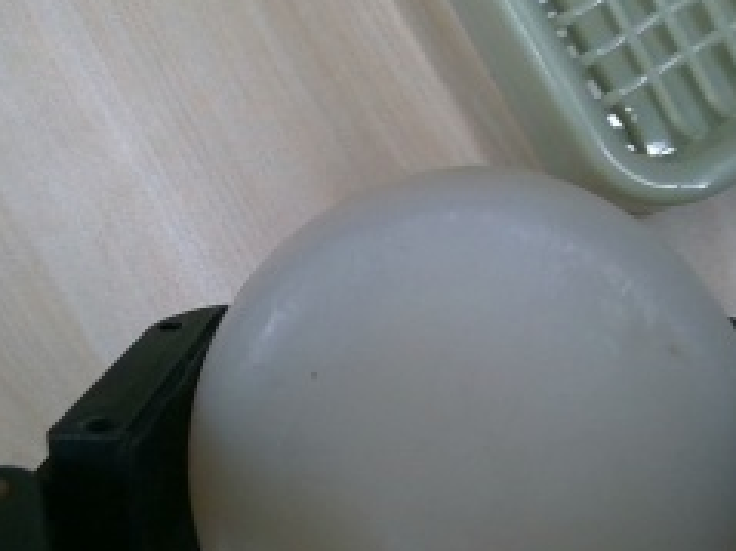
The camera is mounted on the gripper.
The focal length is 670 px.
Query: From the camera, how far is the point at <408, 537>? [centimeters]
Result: 7.0
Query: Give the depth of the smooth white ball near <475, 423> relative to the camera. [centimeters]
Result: 6.9
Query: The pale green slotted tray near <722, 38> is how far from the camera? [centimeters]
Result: 14.2
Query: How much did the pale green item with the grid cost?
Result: I can't tell its price from a photo.
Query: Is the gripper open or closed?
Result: It is open, with its jaws spread wide apart.
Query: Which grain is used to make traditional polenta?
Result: Corn (maize)
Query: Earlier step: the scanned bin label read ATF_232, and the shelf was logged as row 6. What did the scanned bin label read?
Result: ATF_232
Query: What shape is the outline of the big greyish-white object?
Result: Its visible outline is round.
